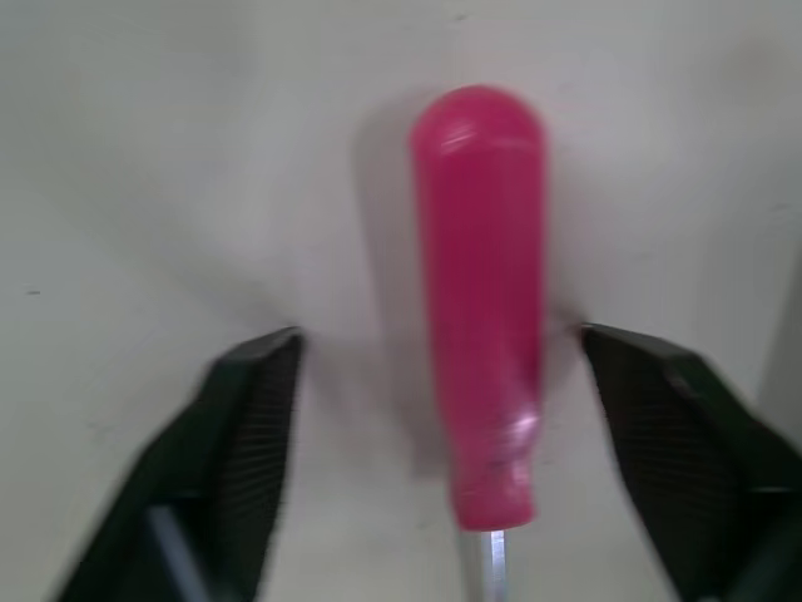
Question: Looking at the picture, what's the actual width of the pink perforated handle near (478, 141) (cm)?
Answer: 1.9 centimeters

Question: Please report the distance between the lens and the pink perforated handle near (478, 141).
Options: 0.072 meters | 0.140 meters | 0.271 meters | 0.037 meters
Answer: 0.072 meters

